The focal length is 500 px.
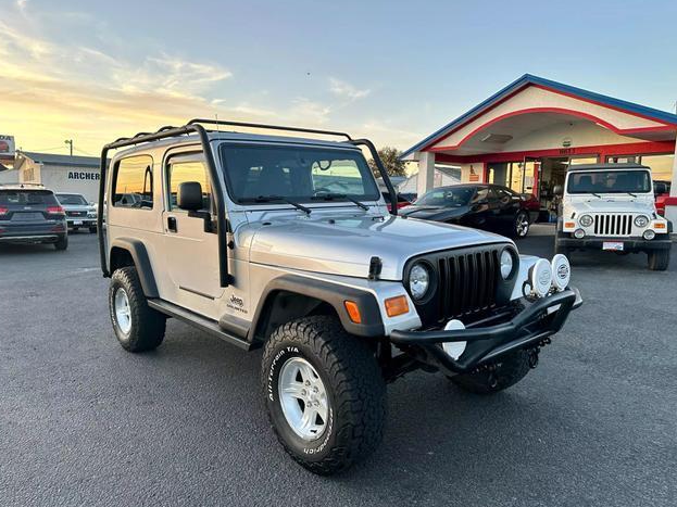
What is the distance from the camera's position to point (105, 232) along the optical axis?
17.6 ft

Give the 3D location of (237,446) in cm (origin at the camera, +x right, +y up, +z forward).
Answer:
(-62, -119, 310)

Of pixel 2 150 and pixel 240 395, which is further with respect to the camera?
pixel 2 150

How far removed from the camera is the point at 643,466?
2.86 meters

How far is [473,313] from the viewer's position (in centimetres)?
306

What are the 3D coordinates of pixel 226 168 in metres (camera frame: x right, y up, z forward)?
(-0.80, 0.60, 3.58)

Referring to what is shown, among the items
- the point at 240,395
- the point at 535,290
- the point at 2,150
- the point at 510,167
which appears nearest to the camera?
the point at 535,290

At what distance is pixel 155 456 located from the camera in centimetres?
299

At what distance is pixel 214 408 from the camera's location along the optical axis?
3.62m

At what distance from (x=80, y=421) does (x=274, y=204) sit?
2002 millimetres

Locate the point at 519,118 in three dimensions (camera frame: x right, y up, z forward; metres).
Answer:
(6.36, 4.73, 17.62)

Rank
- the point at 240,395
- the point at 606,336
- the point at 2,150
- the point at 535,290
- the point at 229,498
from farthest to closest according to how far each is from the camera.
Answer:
the point at 2,150
the point at 606,336
the point at 240,395
the point at 535,290
the point at 229,498

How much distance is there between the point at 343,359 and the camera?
259cm

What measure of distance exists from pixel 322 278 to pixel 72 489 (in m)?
1.73

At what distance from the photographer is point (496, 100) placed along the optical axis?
55.2 ft

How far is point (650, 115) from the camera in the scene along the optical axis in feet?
43.5

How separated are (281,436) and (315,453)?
30 cm

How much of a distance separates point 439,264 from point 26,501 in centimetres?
249

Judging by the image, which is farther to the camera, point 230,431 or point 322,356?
point 230,431

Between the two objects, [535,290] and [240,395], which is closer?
[535,290]

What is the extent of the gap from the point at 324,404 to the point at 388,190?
91.9 inches

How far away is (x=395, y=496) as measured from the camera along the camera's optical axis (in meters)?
2.61

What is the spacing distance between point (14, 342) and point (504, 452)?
4.86 meters
